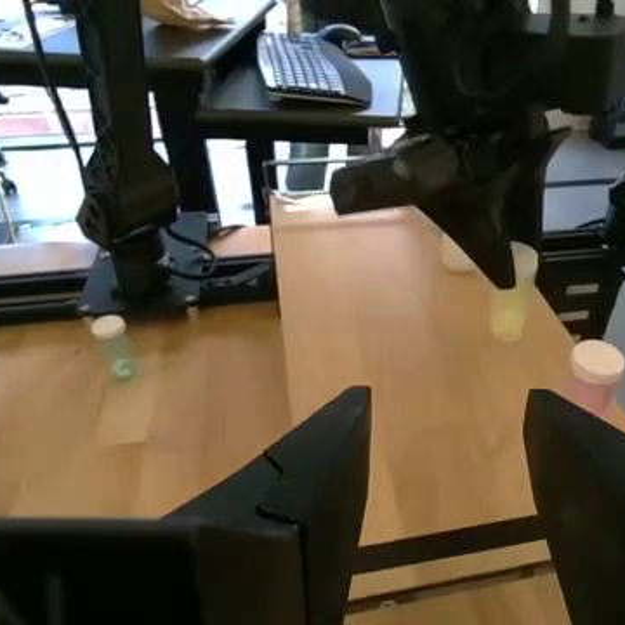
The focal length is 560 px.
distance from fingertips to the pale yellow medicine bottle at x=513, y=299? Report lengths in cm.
approx. 25.6 centimeters
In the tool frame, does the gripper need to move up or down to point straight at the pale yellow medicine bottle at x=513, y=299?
down
